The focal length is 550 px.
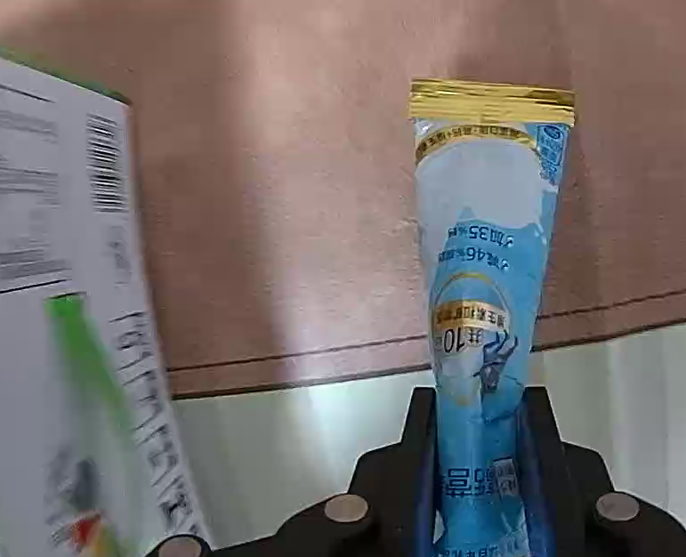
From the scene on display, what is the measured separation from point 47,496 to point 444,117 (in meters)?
0.148

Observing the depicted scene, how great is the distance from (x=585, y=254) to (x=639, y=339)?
0.125 ft

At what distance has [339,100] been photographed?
0.592 feet

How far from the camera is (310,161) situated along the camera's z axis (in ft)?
0.608

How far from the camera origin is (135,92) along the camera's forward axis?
0.195 m

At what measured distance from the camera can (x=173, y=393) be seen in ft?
0.678

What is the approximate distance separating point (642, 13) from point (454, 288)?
0.136 m

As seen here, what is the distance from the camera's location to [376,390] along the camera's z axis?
0.193 m

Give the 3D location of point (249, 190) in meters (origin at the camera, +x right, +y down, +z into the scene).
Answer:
(-0.034, -0.030, 0.191)

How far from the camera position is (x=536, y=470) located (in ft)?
0.266

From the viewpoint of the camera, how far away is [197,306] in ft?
0.659

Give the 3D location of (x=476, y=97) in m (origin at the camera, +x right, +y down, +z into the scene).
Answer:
(0.029, -0.041, 0.116)

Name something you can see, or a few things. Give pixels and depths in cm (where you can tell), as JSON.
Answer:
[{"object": "white carton", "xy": [0, 278]}, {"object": "sachet", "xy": [482, 332], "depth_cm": 10.1}]

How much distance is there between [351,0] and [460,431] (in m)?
0.149

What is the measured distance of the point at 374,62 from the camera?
0.177 metres

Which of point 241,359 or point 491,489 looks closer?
point 491,489

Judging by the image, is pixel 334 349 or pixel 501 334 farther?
pixel 334 349

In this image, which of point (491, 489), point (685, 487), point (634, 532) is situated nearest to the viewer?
point (634, 532)
